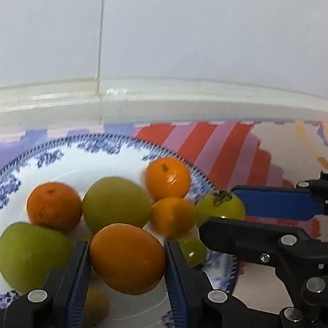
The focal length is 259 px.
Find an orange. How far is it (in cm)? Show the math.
Position in the image: (127, 258)
Opposite edges: (97, 233), (157, 283)
Span in the image = sqrt((157 - 97)**2 + (283 - 233)**2) = 78 px
True span ~ 3.4 cm
Distance from the camera = focal length * true span / span in the image = 259 * 3.4 / 78 = 11.3 cm
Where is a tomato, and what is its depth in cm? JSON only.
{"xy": [220, 208], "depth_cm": 14.8}
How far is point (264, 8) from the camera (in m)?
0.222
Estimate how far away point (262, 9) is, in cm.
22.3
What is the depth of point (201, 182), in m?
0.237
